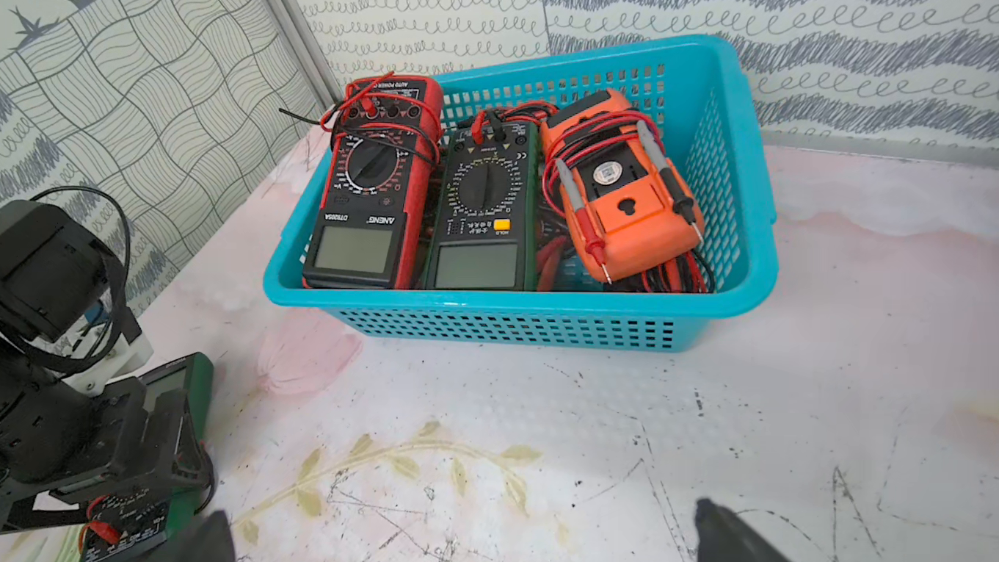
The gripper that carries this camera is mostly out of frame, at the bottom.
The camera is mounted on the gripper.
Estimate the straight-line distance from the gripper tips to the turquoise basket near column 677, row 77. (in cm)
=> 42.9 centimeters
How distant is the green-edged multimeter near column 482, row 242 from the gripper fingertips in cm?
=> 29.1 centimeters
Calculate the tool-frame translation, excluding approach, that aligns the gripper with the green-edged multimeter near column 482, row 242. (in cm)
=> right: 1.9 centimeters, down: 7.2 centimeters
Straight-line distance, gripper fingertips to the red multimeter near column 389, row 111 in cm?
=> 35.5 centimeters
